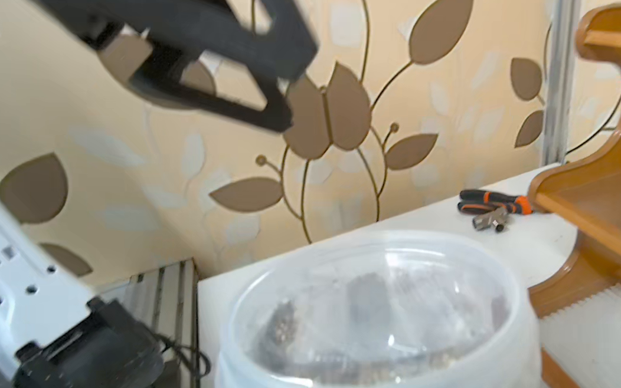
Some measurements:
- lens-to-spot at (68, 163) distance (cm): 61.0
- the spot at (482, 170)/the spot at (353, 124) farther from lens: spot at (482, 170)
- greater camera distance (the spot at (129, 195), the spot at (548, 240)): spot at (129, 195)
